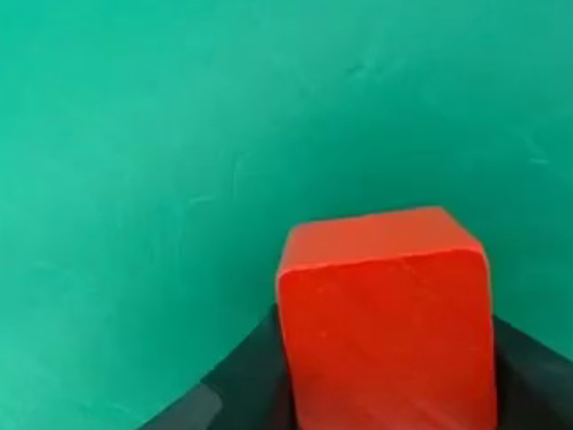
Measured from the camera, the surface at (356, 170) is 4.7 in away.
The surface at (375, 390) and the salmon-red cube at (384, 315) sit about 0.4 in from each other.
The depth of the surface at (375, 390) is 3.2 in.
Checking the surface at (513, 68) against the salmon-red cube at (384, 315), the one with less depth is the salmon-red cube at (384, 315).
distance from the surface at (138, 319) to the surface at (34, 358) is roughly 1.1 in
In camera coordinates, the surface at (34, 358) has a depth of 5.4 in.
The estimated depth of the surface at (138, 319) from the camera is 5.1 in.
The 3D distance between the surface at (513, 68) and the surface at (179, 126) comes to 2.7 in.
